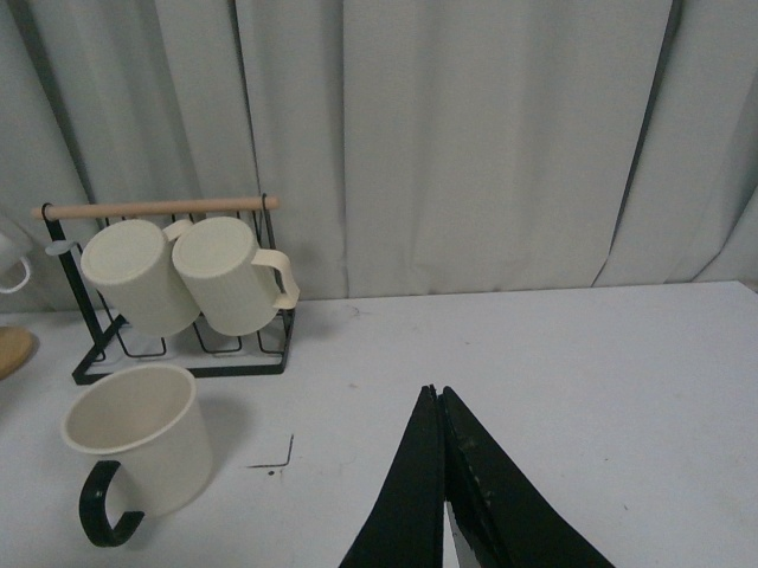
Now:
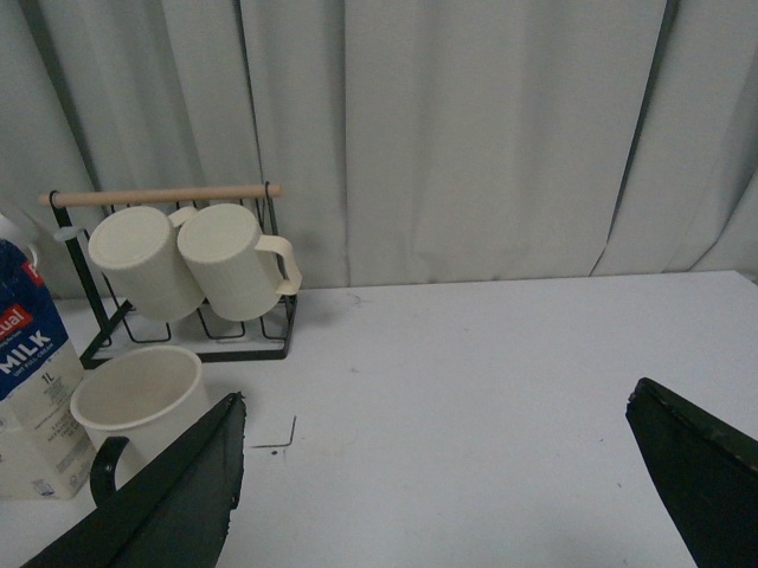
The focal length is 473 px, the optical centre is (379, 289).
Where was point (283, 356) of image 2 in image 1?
[281, 371]
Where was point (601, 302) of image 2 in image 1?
[603, 314]
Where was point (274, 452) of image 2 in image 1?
[270, 472]
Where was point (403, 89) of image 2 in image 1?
[402, 99]
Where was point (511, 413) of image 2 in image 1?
[513, 430]
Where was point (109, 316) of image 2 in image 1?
[103, 330]
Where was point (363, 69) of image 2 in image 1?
[361, 79]
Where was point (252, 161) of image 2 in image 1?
[249, 172]
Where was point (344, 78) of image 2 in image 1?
[342, 89]
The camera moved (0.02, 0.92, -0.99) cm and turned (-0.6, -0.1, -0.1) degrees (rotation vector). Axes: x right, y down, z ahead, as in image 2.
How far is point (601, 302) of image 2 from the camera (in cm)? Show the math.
In image 1: (603, 314)
Lens distortion: small
With the camera's turn undone = (603, 314) rotated by (0.6, 0.1, 0.1) degrees = (604, 309)
Parallax in y = 309 − 302 = 7 px, too small to triangulate
Depth by eye ≈ 61.5 cm
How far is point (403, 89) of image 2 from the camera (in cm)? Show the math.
In image 1: (402, 99)
Lens distortion: small
With the camera's turn undone = (402, 99) rotated by (0.6, 0.1, 0.1) degrees = (403, 93)
Parallax in y = 93 − 89 = 4 px, too small to triangulate
Depth by eye ≈ 49.1 cm
